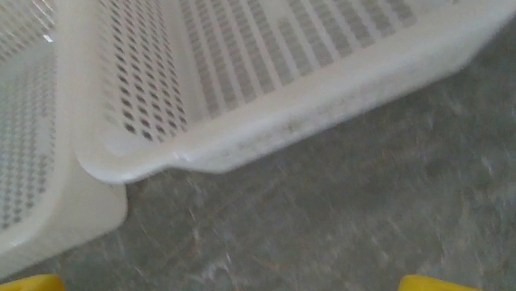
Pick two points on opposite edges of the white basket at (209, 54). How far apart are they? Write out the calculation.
Physical span ≈ 25.6 cm
Opposite edges: (60, 63), (465, 63)
Apparent span = 465 - 60 = 405 px
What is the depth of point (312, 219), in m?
0.231
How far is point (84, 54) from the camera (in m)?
0.224
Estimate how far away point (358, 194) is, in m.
0.225
